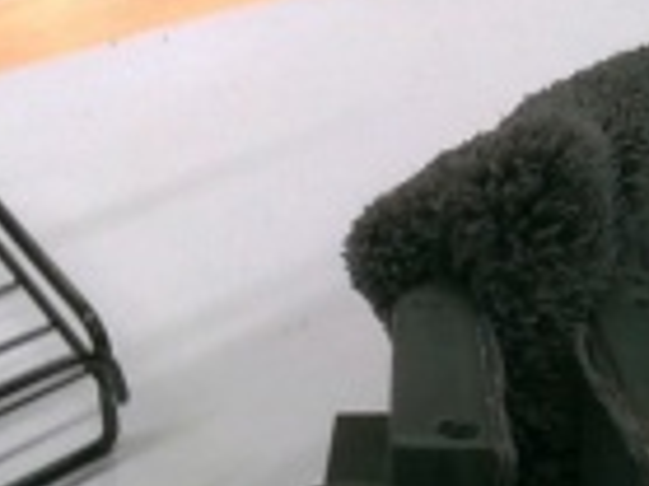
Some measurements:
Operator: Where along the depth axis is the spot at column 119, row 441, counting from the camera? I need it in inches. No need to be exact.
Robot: Somewhere near 10 inches.
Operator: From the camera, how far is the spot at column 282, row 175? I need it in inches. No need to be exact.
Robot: Roughly 14 inches.
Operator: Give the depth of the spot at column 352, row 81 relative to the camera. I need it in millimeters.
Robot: 411 millimeters, roughly.
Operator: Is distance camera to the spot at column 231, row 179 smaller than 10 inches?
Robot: Nope.
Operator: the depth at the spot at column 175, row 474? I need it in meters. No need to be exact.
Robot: Close to 0.26 meters.
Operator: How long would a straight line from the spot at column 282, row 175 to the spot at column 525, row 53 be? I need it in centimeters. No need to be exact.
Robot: Around 14 centimeters, point to point.
